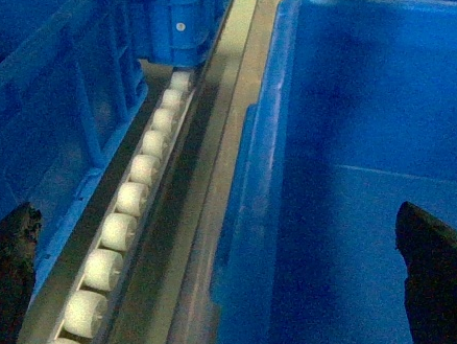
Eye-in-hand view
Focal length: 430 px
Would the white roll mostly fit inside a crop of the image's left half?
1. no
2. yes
2
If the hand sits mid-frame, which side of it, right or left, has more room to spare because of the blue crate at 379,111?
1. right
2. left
2
